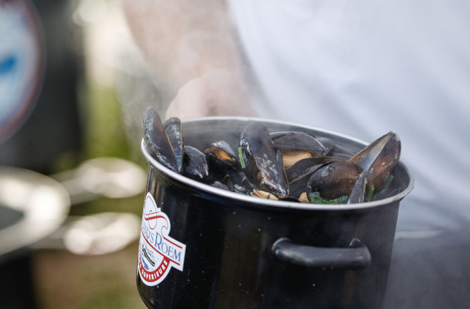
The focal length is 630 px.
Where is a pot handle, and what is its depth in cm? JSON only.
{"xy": [322, 254], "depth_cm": 42.6}
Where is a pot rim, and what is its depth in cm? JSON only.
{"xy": [265, 201], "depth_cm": 41.9}
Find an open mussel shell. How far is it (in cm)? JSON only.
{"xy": [262, 160], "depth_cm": 51.7}
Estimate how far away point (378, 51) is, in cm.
74.6
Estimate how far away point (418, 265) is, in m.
0.643
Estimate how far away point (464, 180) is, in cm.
73.7
